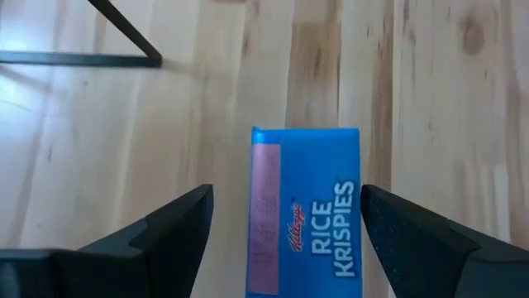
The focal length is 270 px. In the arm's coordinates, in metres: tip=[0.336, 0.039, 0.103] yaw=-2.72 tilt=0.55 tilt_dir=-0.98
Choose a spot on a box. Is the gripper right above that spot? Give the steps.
Box: at (303, 226)
Where the gripper would land: (291, 198)
Gap right in the image ~ 0.004 m
Gap up in the image ~ -0.011 m
Image right, in the arm's axes = (cos(yaw), sin(yaw)) = (cos(-2.72), sin(-2.72)) = (-0.912, -0.409)
Image up, in the arm's axes = (-sin(yaw), cos(yaw)) = (0.409, -0.912)
Move = gap right * image right + gap up * image up = 0.004 * (-0.912, -0.409) + (-0.011) * (0.409, -0.912) = (-0.008, 0.008) m
Target = tip + move = (0.336, 0.039) + (-0.008, 0.008) = (0.328, 0.047) m
Distance to move = sqrt((-0.008)**2 + 0.008**2) = 0.011 m
Lined up (within 0.02 m)? 0.011 < 0.02, so yes
